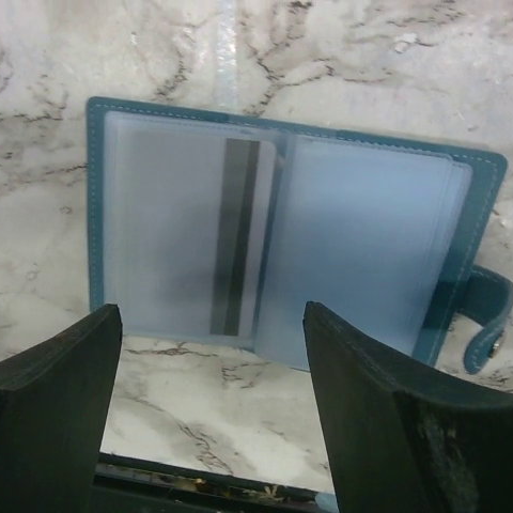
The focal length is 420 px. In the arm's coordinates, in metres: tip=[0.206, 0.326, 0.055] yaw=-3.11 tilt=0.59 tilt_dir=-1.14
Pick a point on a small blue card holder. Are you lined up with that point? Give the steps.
Small blue card holder: pixel (229, 219)
Going straight down, the gripper lands at: (231, 282)
Error right in the image: about 0.000 m
Error up in the image: about 0.028 m
Image right, in the arm's axes = (cos(yaw), sin(yaw)) = (cos(-3.11), sin(-3.11)) = (-1.000, -0.032)
Image up, in the arm's axes = (-sin(yaw), cos(yaw)) = (0.032, -1.000)
Move = error right * image right + error up * image up = 0.000 * (-1.000, -0.032) + 0.028 * (0.032, -1.000) = (0.001, -0.028) m
Target = tip + move = (0.206, 0.326) + (0.001, -0.028) = (0.207, 0.298) m
Length of the move = sqrt(0.001^2 + (-0.028)^2) = 0.028 m
Lined up (within 0.02 m)? 0.028 >= 0.02, so no
